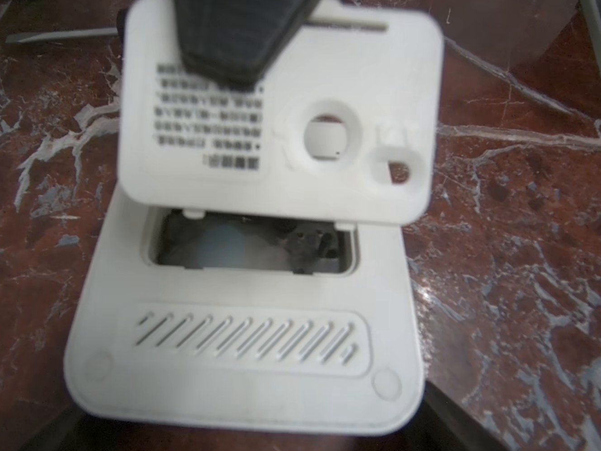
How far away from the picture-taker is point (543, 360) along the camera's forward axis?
12.0 cm

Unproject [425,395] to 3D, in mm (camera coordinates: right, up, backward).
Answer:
(33, -43, -88)

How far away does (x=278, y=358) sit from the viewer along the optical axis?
72 mm

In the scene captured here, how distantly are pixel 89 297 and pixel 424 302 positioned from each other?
0.374ft

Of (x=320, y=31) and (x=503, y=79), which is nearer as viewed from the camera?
(x=320, y=31)

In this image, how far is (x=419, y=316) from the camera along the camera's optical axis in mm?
121

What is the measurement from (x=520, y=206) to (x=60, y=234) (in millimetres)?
203

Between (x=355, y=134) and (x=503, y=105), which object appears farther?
(x=503, y=105)

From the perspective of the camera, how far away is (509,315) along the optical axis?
0.126m

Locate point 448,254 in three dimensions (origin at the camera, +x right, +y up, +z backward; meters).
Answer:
(0.060, -0.011, -0.135)

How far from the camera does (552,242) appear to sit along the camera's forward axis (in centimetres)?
14.3

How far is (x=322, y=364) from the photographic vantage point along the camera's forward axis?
0.073 meters

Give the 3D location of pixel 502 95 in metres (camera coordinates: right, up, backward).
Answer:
(0.109, 0.067, -0.184)

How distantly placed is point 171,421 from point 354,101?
2.86 inches

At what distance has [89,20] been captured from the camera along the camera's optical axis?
7.31 inches

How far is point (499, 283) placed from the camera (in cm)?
13.2

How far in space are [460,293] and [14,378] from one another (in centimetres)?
16.6

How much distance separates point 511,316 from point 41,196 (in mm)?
202

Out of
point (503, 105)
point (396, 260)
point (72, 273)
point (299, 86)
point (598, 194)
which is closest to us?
point (299, 86)

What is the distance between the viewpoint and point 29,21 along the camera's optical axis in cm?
18.0

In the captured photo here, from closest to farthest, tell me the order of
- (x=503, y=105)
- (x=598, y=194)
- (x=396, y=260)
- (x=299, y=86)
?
(x=299, y=86), (x=396, y=260), (x=598, y=194), (x=503, y=105)

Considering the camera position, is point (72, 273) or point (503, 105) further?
point (503, 105)
